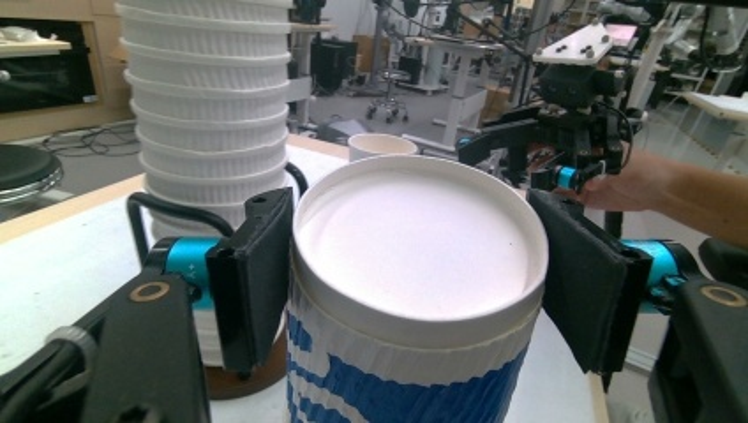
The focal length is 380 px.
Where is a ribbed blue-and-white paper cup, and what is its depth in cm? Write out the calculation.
Pixel: (418, 252)
Endpoints: (292, 287), (542, 292)
Apparent size = sqrt((542 - 292)^2 + (292 - 287)^2) = 250 px
True size ≈ 5.3 cm
Depth = focal length * true size / apparent size = 380 * 5.3 / 250 = 8.1 cm
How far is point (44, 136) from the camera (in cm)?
219.4
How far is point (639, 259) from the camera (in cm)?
6.9
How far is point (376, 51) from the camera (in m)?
4.209
